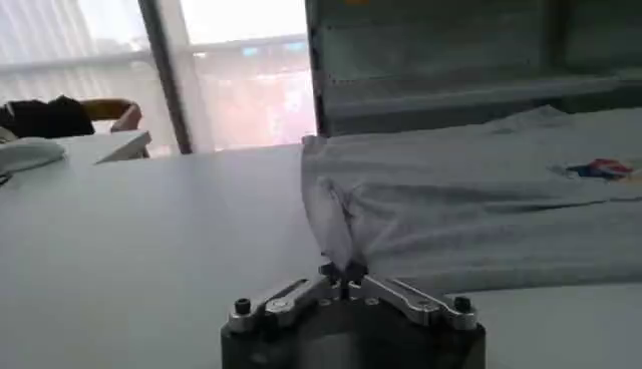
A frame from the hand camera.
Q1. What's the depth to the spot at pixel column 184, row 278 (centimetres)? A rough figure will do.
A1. 24 centimetres

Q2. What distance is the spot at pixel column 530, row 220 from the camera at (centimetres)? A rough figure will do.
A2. 25 centimetres

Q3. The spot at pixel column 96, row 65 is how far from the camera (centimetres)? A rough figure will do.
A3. 156 centimetres

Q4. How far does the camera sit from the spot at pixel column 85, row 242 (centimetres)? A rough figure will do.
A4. 30 centimetres

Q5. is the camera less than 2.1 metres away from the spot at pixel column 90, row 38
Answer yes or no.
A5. yes

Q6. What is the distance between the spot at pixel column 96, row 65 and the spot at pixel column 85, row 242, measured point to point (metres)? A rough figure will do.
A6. 1.65 metres

